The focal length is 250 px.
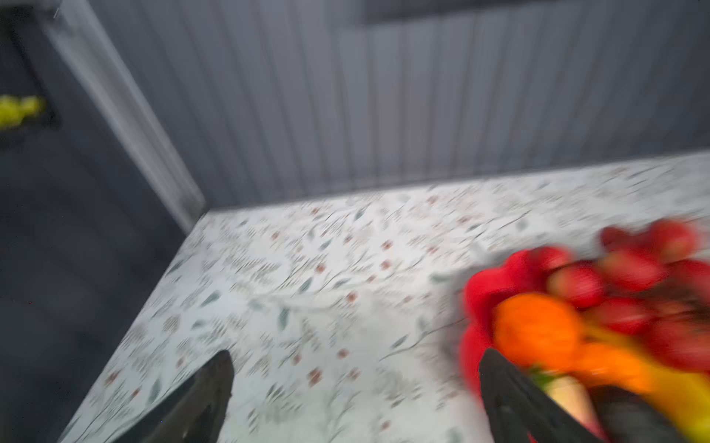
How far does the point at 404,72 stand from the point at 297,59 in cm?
18.6

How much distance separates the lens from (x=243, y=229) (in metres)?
0.50

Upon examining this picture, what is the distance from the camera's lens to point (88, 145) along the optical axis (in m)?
0.39

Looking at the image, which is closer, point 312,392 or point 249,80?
point 312,392

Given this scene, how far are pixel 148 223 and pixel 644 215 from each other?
2.870 ft

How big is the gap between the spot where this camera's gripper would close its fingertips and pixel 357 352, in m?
0.23

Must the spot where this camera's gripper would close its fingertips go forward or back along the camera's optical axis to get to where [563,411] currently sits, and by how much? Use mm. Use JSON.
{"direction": "back", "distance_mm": 29}

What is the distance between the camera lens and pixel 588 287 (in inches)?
10.02

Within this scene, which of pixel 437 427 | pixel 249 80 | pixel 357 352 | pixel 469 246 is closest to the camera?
pixel 437 427

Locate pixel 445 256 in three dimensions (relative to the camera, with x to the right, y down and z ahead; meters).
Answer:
(0.141, 0.052, 0.392)

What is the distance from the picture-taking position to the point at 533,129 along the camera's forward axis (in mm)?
509

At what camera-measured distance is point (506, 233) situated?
16.26 inches

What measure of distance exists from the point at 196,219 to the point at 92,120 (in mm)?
244

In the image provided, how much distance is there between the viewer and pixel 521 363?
0.24 m

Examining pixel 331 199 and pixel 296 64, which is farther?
pixel 331 199

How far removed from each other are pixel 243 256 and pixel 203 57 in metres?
0.32

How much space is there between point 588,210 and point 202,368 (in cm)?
57.1

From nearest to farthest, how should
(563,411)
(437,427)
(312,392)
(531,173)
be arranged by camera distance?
(563,411)
(437,427)
(312,392)
(531,173)

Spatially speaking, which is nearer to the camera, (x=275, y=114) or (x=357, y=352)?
(x=357, y=352)

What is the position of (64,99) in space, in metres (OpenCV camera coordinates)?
(-0.424, -0.166, 0.363)

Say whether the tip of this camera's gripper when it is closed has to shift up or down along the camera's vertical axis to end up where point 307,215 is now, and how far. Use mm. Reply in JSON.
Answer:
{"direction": "up", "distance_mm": 62}

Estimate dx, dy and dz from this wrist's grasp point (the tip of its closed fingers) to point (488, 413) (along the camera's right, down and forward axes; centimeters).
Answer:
(4.8, 1.3, -0.6)

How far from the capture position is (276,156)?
0.53 metres

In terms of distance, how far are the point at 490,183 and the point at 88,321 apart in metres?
0.71

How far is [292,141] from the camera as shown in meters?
0.51

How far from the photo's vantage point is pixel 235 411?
0.27 m

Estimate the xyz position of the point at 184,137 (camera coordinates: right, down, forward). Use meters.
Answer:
(-0.342, -0.156, 0.497)
